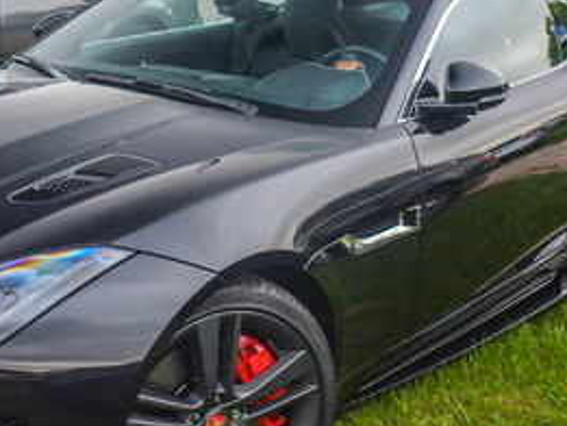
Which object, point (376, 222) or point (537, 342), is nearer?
point (376, 222)

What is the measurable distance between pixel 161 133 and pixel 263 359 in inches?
30.4

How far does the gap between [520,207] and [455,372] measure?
616mm

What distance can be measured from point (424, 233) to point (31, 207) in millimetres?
1283

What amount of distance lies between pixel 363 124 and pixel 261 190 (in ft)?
1.93

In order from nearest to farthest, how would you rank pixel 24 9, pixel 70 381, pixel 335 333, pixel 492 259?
pixel 70 381, pixel 335 333, pixel 492 259, pixel 24 9

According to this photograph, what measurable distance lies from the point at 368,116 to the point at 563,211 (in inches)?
45.9

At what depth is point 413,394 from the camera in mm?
3772

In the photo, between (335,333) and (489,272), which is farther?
(489,272)

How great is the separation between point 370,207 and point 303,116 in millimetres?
416

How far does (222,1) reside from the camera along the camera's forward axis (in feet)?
13.4

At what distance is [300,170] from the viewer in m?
3.14

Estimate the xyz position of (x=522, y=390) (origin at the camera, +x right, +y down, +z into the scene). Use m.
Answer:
(0.79, 0.59, 3.85)

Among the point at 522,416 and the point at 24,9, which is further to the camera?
the point at 24,9

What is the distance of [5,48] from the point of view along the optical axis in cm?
633

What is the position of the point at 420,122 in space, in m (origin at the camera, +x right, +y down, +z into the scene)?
(0.43, -0.29, 3.58)

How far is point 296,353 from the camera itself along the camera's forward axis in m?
2.94

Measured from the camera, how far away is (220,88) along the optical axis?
3694 millimetres

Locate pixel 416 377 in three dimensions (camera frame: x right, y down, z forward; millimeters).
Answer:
(434, 544, 3800)

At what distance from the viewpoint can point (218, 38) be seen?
13.1 ft

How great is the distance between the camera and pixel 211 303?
8.85ft

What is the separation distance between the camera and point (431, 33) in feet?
12.4

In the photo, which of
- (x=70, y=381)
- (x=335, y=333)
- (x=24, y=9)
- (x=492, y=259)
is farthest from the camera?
(x=24, y=9)
